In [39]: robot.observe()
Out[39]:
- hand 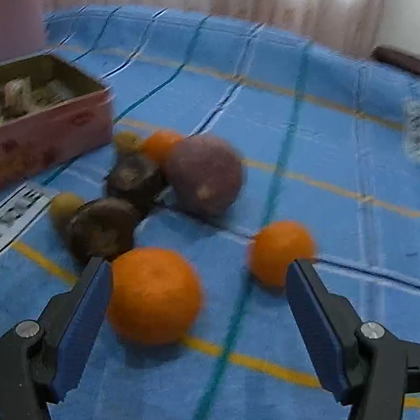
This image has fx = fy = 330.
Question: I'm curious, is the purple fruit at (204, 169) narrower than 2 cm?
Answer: No

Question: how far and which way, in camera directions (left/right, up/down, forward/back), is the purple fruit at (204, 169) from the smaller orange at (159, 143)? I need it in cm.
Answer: Right by 3.0 cm, down by 1.9 cm and back by 4.0 cm

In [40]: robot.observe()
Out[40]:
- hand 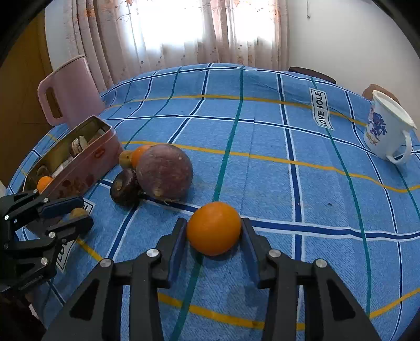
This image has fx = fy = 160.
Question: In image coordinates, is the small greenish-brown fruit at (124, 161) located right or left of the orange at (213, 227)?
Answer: Left

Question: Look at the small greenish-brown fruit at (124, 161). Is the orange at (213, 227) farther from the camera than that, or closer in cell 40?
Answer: Closer

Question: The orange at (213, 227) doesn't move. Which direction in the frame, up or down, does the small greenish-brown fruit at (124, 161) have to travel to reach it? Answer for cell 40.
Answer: Down

